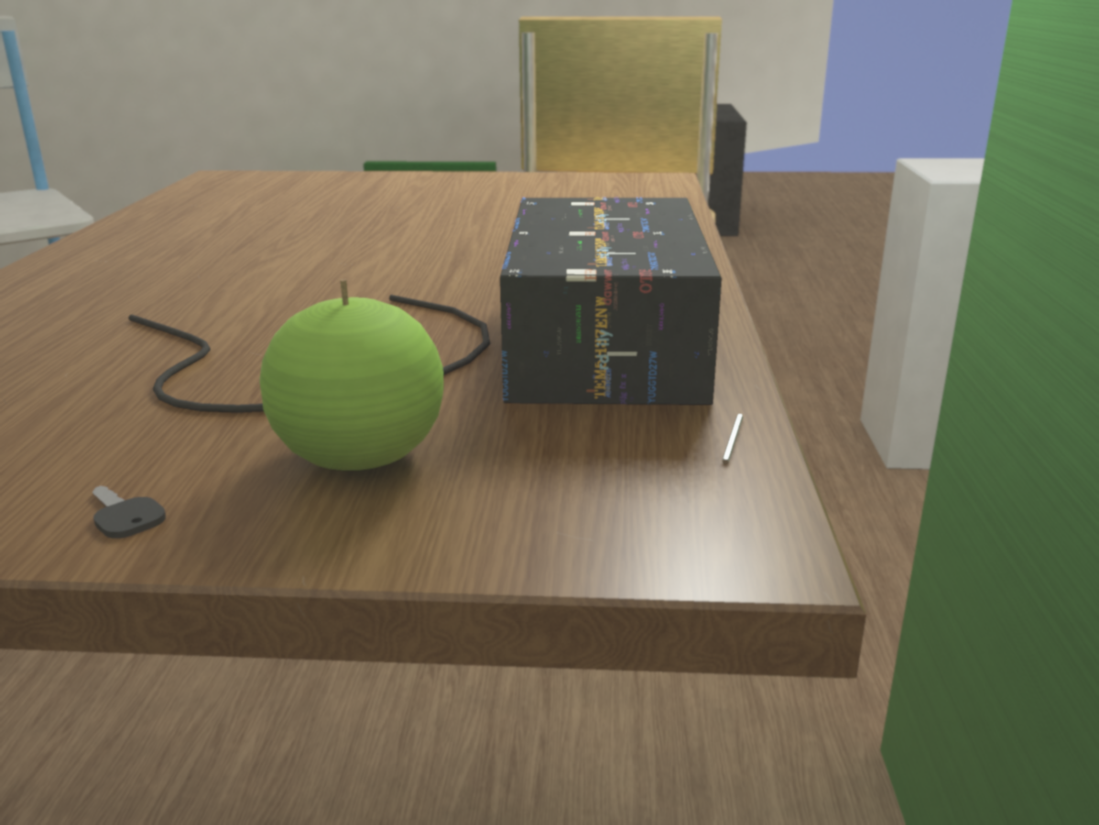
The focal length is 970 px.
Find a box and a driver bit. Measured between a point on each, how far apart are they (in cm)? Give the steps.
Box: at (608, 303), depth ~ 44.5 cm
Driver bit: at (732, 439), depth ~ 42.5 cm
Gap in the image plane ~ 8.1 cm
Depth gap = 44.5 - 42.5 = 2.0 cm
Total distance = sqrt(gap in the image plane**2 + depth gap**2) = sqrt(8.1**2 + 2.0**2) = 8.3 cm
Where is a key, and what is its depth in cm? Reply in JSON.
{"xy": [125, 514], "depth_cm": 37.0}
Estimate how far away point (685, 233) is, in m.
0.509
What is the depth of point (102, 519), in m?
0.367
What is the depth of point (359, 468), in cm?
39.2
